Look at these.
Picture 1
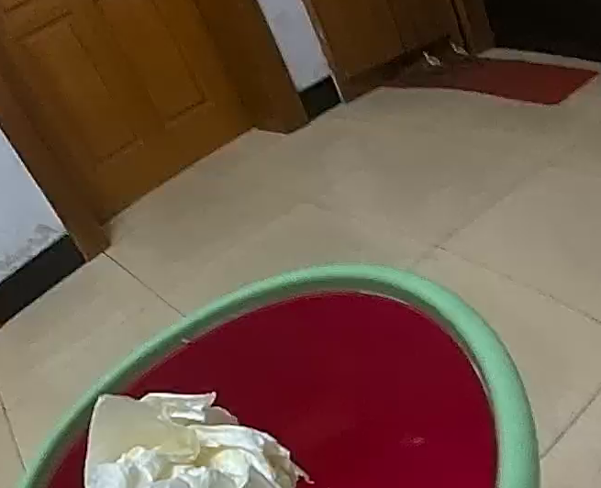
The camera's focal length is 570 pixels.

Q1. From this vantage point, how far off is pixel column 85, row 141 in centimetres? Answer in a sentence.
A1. The distance from the camera to pixel column 85, row 141 is 191 centimetres.

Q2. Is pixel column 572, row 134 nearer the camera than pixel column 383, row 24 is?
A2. Yep.

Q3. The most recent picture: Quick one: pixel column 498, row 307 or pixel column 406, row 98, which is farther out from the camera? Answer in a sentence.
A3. Comparing pixel column 498, row 307 and pixel column 406, row 98, the more distant object is pixel column 406, row 98.

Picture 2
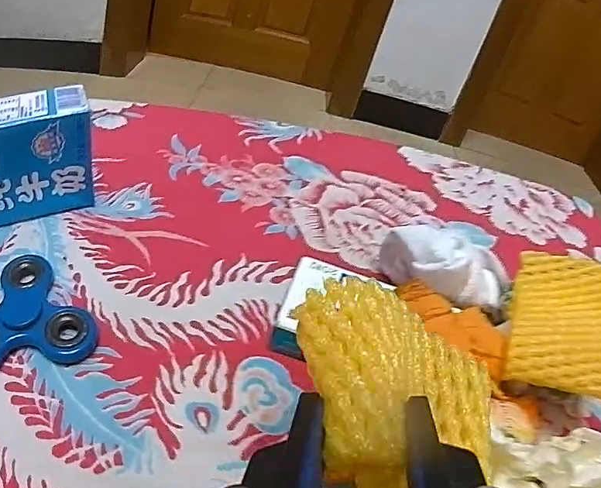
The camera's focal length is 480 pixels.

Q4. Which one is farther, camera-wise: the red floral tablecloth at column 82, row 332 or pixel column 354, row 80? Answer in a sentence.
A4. Out of the red floral tablecloth at column 82, row 332 and pixel column 354, row 80, the one further from the camera is pixel column 354, row 80.

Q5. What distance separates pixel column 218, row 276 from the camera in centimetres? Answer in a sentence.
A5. Along the camera's viewing axis, pixel column 218, row 276 is 25 centimetres out.

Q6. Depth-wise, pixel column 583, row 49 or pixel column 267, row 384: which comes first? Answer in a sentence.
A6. From the camera's viewpoint, the closer of pixel column 583, row 49 and pixel column 267, row 384 is pixel column 267, row 384.

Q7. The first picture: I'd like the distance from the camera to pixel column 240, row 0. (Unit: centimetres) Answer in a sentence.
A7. The camera sees pixel column 240, row 0 at a depth of 188 centimetres.

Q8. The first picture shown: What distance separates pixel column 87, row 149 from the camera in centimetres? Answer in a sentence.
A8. The camera's distance to pixel column 87, row 149 comes out to 192 centimetres.

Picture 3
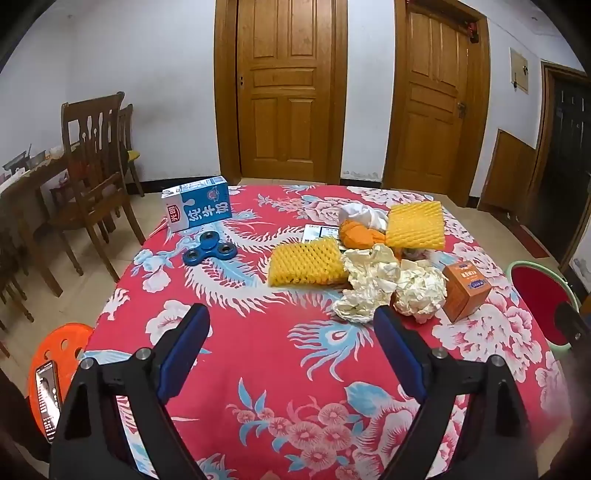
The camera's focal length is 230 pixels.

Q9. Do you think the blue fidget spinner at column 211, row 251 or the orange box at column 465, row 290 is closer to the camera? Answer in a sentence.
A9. Depth-wise, of the blue fidget spinner at column 211, row 251 and the orange box at column 465, row 290, the nearer is the orange box.

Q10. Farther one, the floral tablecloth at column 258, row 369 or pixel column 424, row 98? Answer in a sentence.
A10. Of the floral tablecloth at column 258, row 369 and pixel column 424, row 98, the more remote from the camera is pixel column 424, row 98.

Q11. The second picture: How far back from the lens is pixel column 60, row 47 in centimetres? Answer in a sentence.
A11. The scene depth at pixel column 60, row 47 is 158 centimetres.

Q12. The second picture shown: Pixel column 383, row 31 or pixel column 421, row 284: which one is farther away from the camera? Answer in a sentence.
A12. Of pixel column 383, row 31 and pixel column 421, row 284, the one sitting further away is pixel column 383, row 31.

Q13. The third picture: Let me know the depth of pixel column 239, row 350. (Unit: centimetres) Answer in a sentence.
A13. The camera's distance to pixel column 239, row 350 comes out to 18 centimetres.

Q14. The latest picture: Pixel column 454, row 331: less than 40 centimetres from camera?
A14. Yep.

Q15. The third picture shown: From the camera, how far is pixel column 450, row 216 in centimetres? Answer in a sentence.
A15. The estimated depth of pixel column 450, row 216 from the camera is 39 centimetres.

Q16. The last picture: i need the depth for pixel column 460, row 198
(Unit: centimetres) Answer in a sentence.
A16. Relative to the camera, pixel column 460, row 198 sits at a depth of 176 centimetres.

